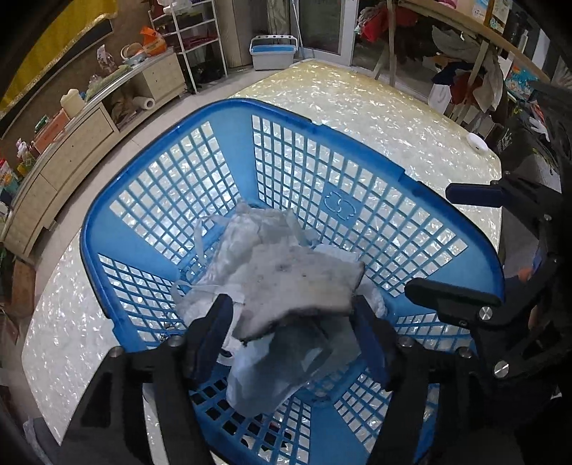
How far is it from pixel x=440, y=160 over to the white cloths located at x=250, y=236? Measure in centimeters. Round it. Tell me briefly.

approx 34 centimetres

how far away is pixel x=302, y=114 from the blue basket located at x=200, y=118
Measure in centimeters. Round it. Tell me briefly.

Somewhere around 25 centimetres.

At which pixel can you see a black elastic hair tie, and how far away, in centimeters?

I don't see the black elastic hair tie anywhere in the frame.

